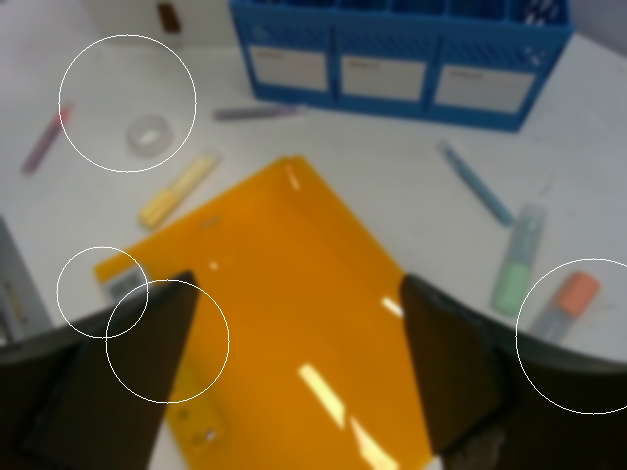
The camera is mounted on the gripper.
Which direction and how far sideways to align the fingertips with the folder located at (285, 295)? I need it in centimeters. left: 2.1
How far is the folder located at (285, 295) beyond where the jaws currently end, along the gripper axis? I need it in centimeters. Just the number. 10.8
